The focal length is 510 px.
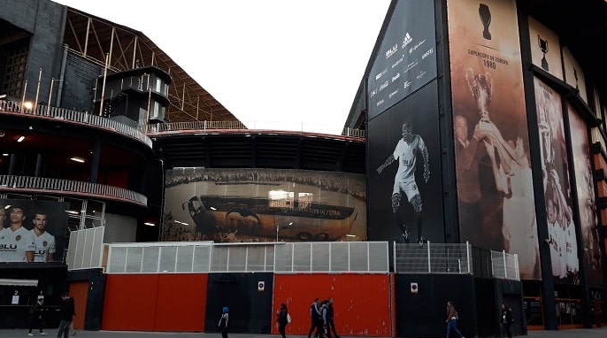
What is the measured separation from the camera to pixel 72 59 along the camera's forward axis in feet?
169

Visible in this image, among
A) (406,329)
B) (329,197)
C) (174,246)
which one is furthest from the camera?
(329,197)

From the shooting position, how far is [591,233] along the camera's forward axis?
1684 inches

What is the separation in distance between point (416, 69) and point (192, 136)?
19.7 metres

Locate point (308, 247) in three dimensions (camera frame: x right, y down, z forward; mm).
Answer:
(241, 3782, 24425)

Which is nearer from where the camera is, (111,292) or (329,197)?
(111,292)

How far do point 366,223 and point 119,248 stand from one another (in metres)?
21.9

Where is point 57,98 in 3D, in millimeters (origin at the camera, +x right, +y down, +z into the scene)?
(-23306, -6657, 48764)

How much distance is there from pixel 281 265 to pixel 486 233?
1438 cm

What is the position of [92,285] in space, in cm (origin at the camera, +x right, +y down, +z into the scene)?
(-1100, 607, 2680)

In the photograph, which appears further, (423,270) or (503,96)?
(503,96)

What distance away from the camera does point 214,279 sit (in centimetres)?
2510

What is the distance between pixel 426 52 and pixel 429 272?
18.3m

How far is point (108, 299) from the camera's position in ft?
86.5

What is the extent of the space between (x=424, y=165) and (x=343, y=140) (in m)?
11.1

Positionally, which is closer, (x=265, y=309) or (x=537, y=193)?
(x=265, y=309)

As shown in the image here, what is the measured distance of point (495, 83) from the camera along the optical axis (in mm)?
34774

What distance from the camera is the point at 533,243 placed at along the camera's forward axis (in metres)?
33.4

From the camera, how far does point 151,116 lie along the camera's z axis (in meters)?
52.9

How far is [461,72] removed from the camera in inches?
1314

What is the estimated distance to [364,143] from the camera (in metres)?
44.3

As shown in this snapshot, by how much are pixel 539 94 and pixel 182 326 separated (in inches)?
1190

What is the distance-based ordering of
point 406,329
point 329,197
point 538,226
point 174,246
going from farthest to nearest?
point 329,197 > point 538,226 > point 174,246 > point 406,329
